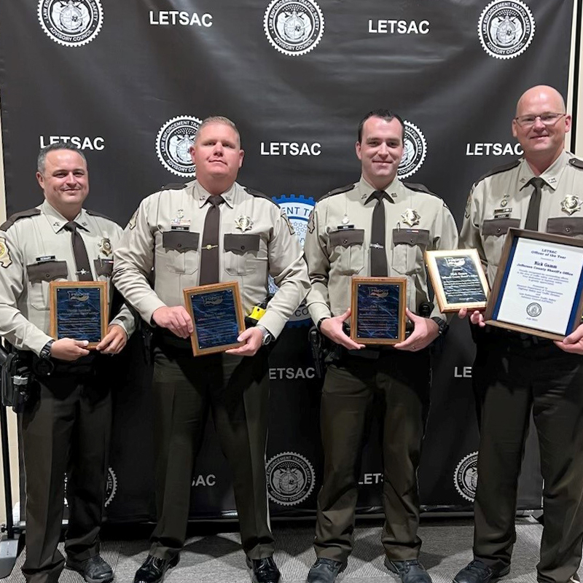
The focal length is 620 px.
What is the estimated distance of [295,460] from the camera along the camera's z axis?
3400mm

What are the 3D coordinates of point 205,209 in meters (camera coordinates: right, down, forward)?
(-0.38, -0.37, 2.76)

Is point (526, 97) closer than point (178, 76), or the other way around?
point (526, 97)

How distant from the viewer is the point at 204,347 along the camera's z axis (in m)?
2.56

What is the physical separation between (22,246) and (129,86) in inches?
40.8

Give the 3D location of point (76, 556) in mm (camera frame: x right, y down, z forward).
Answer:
(-1004, 1235, 2871)

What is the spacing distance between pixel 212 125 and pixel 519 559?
2545mm

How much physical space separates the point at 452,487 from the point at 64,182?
2.58m

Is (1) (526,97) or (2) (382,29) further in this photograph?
(2) (382,29)

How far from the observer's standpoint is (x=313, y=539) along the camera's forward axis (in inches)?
123

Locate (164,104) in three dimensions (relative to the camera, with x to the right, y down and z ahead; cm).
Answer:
(-65, -96, 316)

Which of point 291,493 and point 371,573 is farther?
point 291,493

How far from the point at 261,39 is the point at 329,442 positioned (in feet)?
6.68

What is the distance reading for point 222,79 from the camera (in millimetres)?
3162

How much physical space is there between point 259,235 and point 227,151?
39cm

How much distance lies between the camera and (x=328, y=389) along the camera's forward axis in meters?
2.78

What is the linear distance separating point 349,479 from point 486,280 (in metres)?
1.07

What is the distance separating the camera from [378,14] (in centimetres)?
318

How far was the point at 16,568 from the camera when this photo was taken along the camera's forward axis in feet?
9.83

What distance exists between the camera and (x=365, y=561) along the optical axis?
301 centimetres

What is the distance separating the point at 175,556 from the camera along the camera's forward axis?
2.96m
